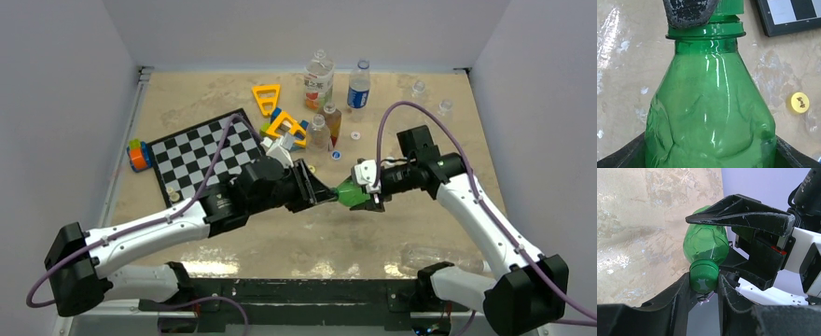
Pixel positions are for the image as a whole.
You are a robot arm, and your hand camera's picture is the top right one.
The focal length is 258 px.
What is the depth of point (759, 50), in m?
0.357
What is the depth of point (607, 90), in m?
0.298
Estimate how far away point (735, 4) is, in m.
0.093
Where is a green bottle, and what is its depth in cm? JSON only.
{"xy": [707, 161], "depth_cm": 9.4}
